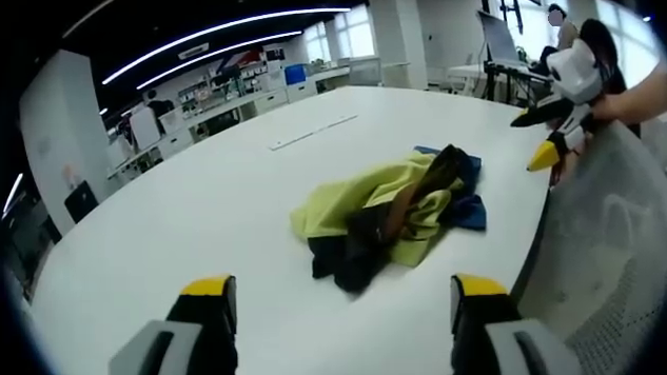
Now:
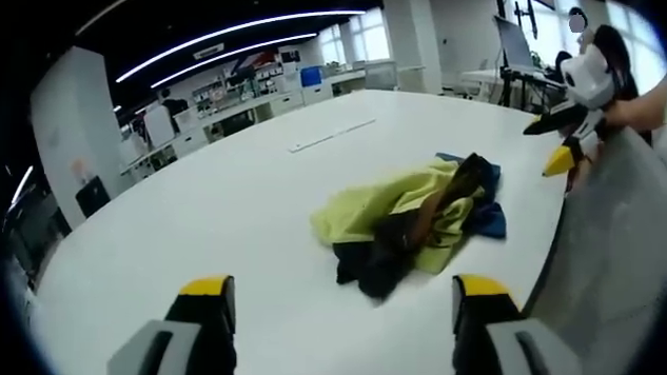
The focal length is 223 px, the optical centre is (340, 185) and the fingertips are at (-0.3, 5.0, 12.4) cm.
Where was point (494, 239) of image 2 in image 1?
[474, 231]
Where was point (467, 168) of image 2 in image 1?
[443, 159]
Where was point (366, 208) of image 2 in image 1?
[339, 201]
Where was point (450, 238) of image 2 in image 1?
[426, 231]
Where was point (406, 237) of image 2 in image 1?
[380, 230]
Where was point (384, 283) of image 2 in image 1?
[359, 277]
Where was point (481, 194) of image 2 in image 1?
[459, 186]
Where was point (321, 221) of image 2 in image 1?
[300, 217]
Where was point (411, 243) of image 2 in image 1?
[385, 236]
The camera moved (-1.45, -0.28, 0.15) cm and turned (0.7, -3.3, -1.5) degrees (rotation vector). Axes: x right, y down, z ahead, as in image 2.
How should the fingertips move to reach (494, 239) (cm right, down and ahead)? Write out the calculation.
Match in image 1: (474, 231)
Lens distortion: too large to triangulate
Estimated depth ≈ 21.4 cm
Right of the camera ≈ 18.5 cm
Down from the camera ≈ 6.5 cm
Offset = (right, down, depth) − fingertips = (18.5, 6.5, 21.4) − (-0.3, 5.0, 12.4) = (18.8, 1.5, 9.0) cm
If I closed now, would that point be between the fingertips? no
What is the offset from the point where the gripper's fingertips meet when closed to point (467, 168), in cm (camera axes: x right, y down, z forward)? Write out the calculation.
Match in image 1: (443, 159)
Lens distortion: too large to triangulate
Estimated depth ≈ 23.5 cm
Right of the camera ≈ 15.2 cm
Down from the camera ≈ -2.1 cm
Offset = (right, down, depth) − fingertips = (15.2, -2.1, 23.5) − (-0.3, 5.0, 12.4) = (15.5, -7.1, 11.1) cm
If I closed now, would that point be between the fingertips? no
